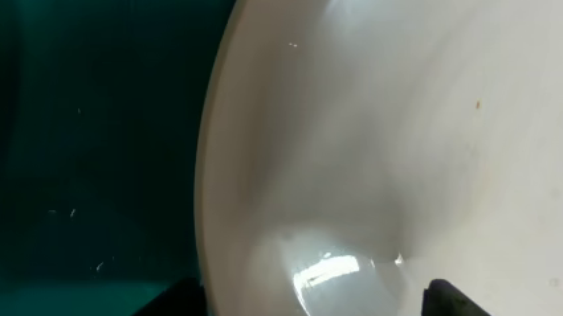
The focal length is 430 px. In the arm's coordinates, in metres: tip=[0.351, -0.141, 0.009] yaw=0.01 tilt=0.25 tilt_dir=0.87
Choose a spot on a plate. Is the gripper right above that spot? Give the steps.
Plate: pixel (466, 131)
Spot straight below the gripper: (303, 270)
Error right in the picture ≈ 0.039 m
Error up in the picture ≈ 0.035 m
Picture right, in the arm's axes = (cos(yaw), sin(yaw)) = (cos(0.01), sin(0.01)) = (1.000, 0.010)
Picture up, in the arm's axes = (-sin(yaw), cos(yaw)) = (-0.010, 1.000)
Move = error right × picture right + error up × picture up = 0.039 × (1.000, 0.010) + 0.035 × (-0.010, 1.000) = (0.039, 0.035) m
Target = tip + move = (0.351, -0.141) + (0.039, 0.035) = (0.390, -0.106) m
Length of the move = √(0.039² + 0.035²) = 0.052 m
Lined up (within 0.02 m)? 0.052 ≥ 0.02, so no
